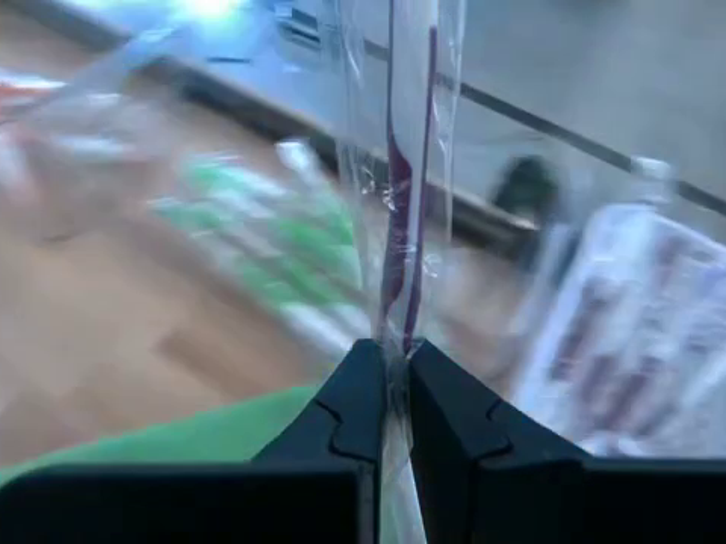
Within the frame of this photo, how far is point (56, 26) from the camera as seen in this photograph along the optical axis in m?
0.41

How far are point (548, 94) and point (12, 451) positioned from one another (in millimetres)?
1927

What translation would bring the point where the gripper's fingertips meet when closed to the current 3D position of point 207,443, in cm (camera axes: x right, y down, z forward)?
(-8.5, 6.7, 13.3)

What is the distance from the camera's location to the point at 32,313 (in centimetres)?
28.3

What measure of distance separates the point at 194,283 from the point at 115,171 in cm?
11.3

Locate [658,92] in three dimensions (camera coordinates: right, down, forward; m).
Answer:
(1.129, -0.685, 1.884)

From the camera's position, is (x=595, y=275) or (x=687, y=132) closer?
(x=595, y=275)

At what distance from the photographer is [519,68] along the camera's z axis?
1.86 meters

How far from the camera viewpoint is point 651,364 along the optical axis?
10.36 inches

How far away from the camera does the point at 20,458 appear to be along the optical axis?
0.24 m

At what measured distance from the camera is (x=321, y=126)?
0.38m

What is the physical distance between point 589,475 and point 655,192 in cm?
26.9

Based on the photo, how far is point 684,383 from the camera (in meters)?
0.27

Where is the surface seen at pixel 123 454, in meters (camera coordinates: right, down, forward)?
(-0.118, 0.089, 0.236)

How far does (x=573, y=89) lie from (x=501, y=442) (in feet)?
6.75

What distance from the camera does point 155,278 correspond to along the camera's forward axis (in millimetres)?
305

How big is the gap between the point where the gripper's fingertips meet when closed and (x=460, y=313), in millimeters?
215

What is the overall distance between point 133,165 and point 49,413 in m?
0.18

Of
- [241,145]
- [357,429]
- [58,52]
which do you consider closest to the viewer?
[357,429]

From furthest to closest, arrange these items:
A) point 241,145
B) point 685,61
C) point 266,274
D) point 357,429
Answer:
point 685,61, point 241,145, point 266,274, point 357,429

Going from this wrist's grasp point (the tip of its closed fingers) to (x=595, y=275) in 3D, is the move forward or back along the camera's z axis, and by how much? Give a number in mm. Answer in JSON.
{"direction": "forward", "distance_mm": 143}

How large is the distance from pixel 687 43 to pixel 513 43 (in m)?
0.79

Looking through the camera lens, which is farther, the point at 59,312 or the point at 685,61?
the point at 685,61

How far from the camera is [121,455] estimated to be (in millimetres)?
235

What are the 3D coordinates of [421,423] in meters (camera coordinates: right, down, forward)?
(0.009, 0.025, 0.080)

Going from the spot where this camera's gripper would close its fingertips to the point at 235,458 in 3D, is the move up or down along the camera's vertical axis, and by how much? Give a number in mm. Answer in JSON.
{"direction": "down", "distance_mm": 73}
